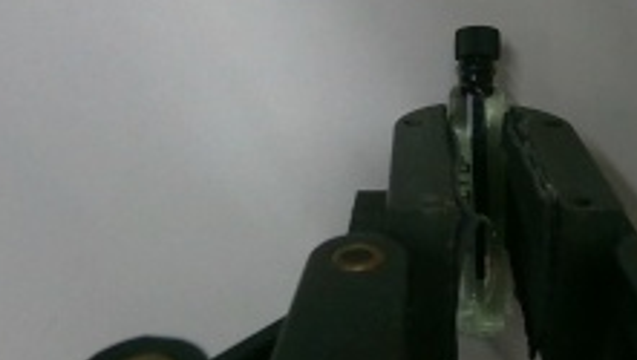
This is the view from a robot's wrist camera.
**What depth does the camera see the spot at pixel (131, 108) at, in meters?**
0.123 meters.

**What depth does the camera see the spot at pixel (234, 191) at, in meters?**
0.118 meters.

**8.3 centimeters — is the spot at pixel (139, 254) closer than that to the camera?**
No.

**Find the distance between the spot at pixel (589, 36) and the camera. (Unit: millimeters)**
106 millimeters.

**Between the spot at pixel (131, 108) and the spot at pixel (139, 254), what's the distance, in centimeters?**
2.7 centimeters.

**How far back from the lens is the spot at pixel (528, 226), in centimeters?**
7.6 centimeters.

